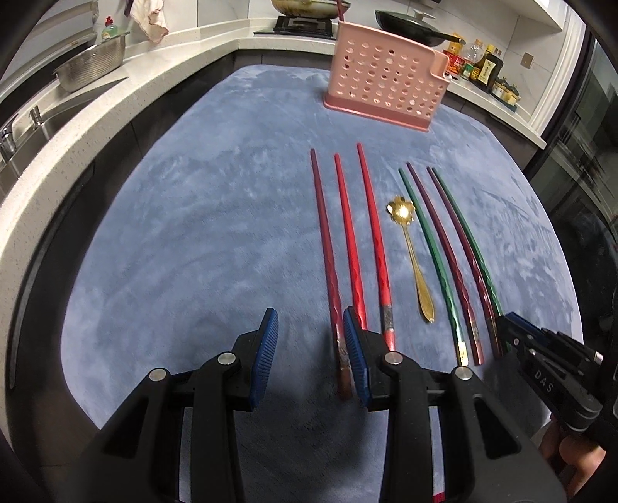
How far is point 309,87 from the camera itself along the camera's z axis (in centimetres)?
36.8

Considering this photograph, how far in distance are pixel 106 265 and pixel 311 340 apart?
0.187 m

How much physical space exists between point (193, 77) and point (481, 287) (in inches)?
24.08

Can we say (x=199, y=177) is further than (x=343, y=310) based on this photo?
Yes

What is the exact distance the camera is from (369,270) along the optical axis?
183 mm

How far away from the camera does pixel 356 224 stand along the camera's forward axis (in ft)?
0.674

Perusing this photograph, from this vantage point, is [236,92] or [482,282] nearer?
[482,282]

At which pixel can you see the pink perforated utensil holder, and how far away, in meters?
[382, 93], 0.287 meters

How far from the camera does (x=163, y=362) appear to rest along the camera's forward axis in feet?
0.416

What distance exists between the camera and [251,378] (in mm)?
70

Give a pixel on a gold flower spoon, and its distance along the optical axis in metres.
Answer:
(411, 248), 0.201 metres

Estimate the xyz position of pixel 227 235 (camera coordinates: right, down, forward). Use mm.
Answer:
(-66, -13, 184)

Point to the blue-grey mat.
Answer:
[193,232]

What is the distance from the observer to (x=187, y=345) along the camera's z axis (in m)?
0.136

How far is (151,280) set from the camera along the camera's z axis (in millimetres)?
155

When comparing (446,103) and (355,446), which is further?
(446,103)

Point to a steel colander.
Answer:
(93, 66)

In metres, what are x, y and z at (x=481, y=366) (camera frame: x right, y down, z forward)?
(0.148, 0.099, 0.147)

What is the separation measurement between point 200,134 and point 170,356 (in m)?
0.258

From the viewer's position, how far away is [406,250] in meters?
0.199

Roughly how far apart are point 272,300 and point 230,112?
280mm

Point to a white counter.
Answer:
[77, 116]
